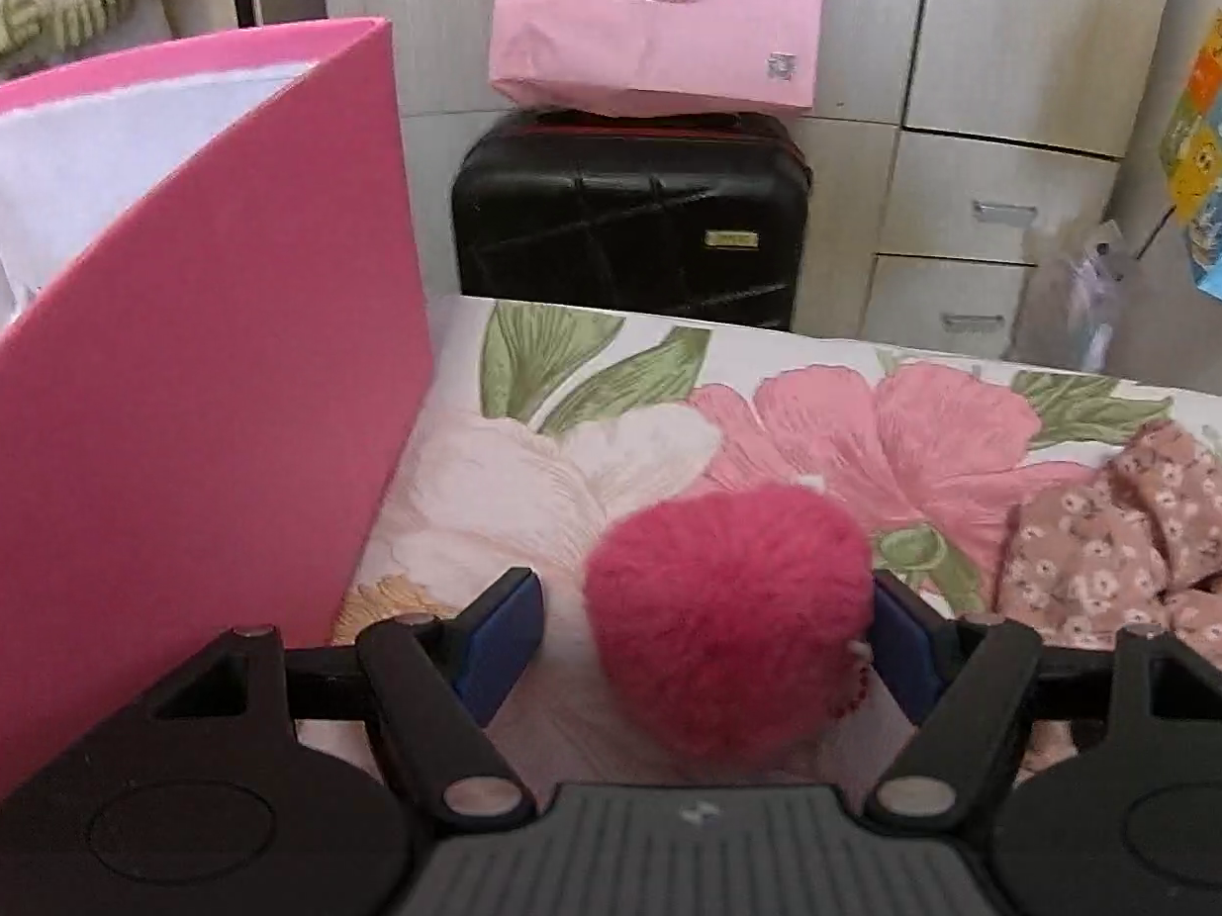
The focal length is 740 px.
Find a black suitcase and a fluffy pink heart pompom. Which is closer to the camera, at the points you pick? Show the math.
Black suitcase: pixel (631, 216), depth ~ 66.6 cm
Fluffy pink heart pompom: pixel (725, 621), depth ~ 12.8 cm
Compare the depths: 12.8 < 66.6
Closer: fluffy pink heart pompom
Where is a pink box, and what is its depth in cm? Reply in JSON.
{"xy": [161, 394], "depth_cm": 8.7}
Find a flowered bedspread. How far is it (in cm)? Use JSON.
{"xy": [587, 413], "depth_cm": 21.1}
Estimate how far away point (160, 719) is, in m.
0.061
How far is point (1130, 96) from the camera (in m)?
0.806
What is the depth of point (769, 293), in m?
0.727
